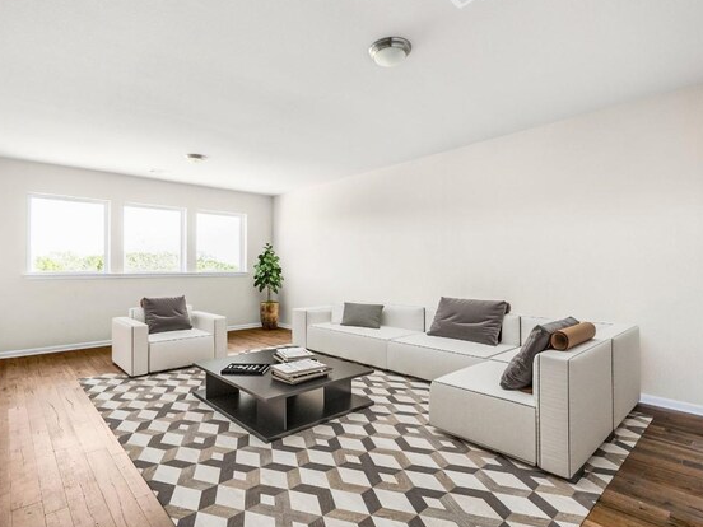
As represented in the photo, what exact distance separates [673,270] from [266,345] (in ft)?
14.9

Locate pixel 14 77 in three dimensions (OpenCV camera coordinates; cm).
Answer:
(-244, -135, 261)

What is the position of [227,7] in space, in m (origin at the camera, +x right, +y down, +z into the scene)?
(-0.66, -1.36, 1.98)

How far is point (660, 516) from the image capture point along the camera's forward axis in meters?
1.90

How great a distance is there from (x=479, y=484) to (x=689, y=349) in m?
2.31

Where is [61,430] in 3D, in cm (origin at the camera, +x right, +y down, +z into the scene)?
(-209, 120, 261)

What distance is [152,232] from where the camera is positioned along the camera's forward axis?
587cm

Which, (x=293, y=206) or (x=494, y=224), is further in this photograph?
(x=293, y=206)

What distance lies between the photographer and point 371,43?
7.72ft

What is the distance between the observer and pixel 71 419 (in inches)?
110

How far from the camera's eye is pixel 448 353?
11.7ft

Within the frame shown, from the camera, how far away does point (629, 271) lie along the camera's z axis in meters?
3.43

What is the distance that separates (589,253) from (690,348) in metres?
1.02

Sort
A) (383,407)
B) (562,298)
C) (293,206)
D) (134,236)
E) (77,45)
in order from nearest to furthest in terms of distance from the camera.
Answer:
1. (77,45)
2. (383,407)
3. (562,298)
4. (134,236)
5. (293,206)

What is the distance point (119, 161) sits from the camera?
15.6 feet

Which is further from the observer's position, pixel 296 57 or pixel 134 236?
pixel 134 236

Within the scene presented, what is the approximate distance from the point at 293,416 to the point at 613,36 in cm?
325

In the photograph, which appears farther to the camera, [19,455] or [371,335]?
[371,335]

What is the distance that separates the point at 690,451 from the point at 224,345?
162 inches

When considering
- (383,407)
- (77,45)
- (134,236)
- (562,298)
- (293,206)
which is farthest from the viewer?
(293,206)

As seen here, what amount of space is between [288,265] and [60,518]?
215 inches

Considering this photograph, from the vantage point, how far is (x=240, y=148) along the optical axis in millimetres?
4368

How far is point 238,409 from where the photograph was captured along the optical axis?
2.94m
